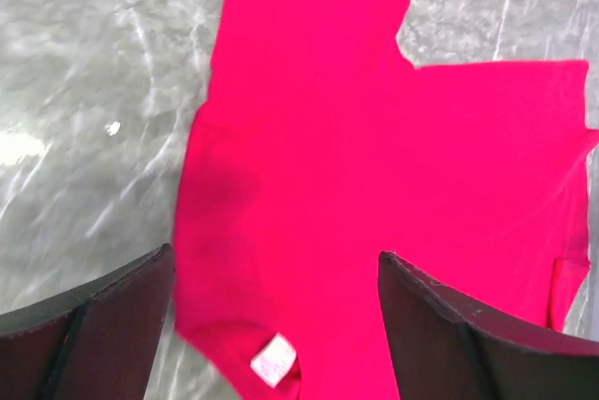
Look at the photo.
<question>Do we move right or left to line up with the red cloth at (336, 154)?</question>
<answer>right</answer>
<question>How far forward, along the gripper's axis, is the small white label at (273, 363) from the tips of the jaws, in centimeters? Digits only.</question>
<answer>1.8</answer>
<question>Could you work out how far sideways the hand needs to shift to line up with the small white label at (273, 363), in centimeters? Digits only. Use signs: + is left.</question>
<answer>0.7</answer>
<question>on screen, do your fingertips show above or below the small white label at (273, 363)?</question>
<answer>above</answer>
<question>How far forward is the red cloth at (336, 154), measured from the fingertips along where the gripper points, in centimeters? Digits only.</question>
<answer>16.3</answer>
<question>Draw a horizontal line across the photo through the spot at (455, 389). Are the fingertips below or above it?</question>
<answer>above</answer>
